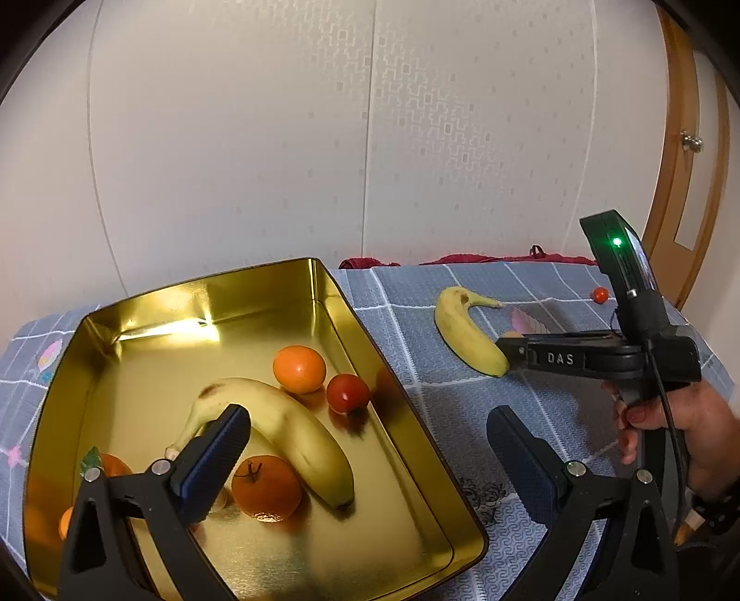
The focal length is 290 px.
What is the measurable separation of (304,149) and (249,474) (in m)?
0.33

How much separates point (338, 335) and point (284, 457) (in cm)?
13.2

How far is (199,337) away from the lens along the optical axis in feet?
0.80

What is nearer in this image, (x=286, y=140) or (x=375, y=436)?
(x=375, y=436)

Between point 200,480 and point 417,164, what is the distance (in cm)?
37.7

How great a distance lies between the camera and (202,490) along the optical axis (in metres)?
0.06

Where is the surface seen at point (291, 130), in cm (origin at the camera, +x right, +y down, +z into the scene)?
(-8.9, -22.3, 26.7)

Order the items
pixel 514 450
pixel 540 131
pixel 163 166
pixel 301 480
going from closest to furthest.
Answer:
pixel 514 450 < pixel 301 480 < pixel 163 166 < pixel 540 131

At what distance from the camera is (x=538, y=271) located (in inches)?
15.03

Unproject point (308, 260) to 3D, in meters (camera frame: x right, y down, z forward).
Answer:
(-0.057, -0.059, 0.266)

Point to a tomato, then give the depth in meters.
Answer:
[348,393], 0.181 meters

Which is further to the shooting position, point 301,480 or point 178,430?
point 178,430

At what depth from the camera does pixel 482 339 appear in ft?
0.74

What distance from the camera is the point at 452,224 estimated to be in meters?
0.39

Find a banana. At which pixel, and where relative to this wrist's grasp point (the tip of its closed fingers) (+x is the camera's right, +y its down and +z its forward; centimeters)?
[287, 430], offset (-4.5, 2.6, 1.6)

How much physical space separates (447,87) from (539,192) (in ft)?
0.75

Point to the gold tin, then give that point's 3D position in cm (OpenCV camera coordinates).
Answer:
[403,393], at (1.9, 3.8, 14.8)

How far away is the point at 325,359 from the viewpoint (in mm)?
234

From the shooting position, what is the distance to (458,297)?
0.911 feet

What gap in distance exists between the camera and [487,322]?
0.28 m
